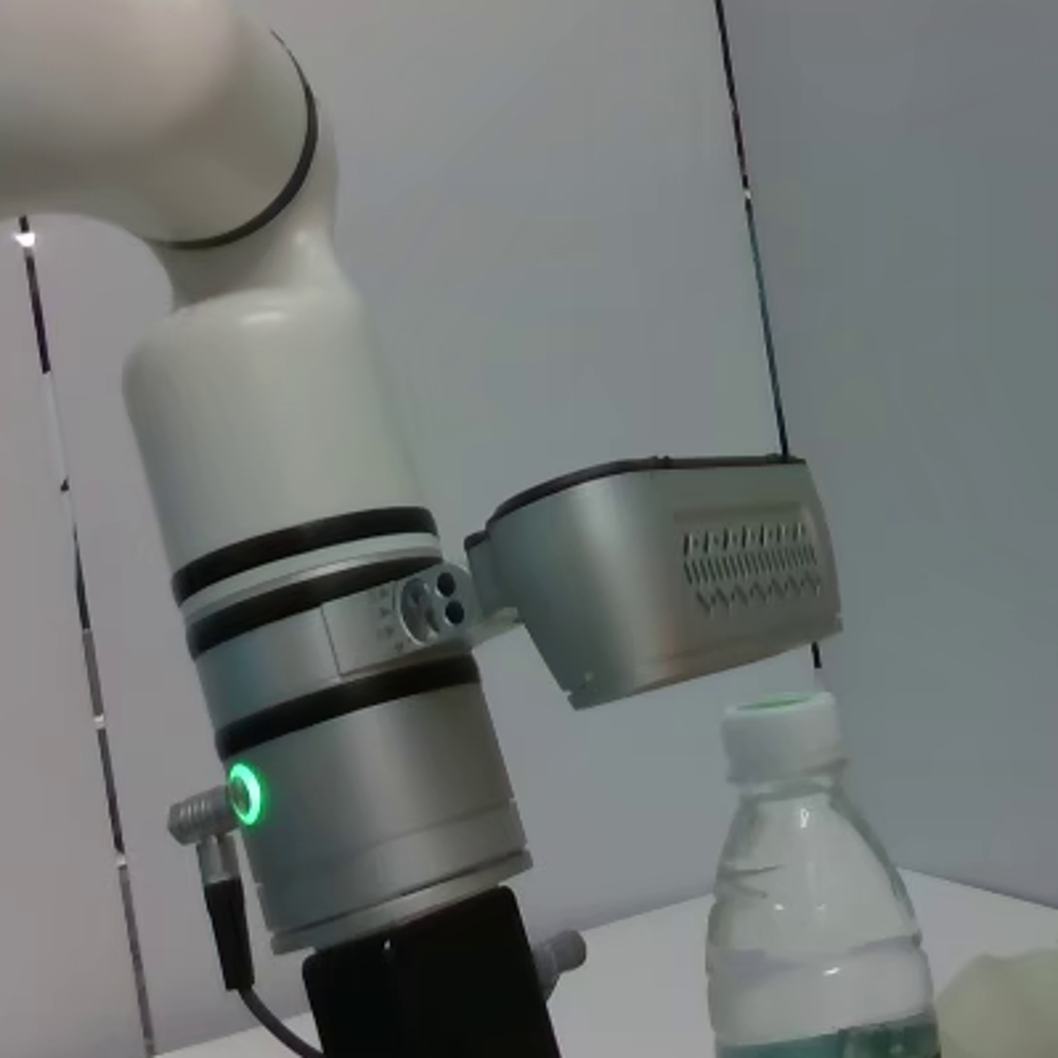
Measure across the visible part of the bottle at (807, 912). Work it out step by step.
Actual span ≈ 5.3 cm
Endpoints: (710, 923), (908, 901)
Span in the image = √((908 - 710)² + (923 - 901)²) = 199 px
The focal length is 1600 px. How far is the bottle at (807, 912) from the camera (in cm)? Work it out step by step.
Distance from the camera = focal length · actual span / span in the image = 1600 · 5.3 / 199 = 42.6 cm
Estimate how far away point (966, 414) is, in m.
0.83
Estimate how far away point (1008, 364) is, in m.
0.80
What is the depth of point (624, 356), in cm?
94.2
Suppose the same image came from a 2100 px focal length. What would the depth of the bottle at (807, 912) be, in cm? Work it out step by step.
Distance from the camera = focal length · actual span / span in the image = 2100 · 5.3 / 199 = 55.9 cm
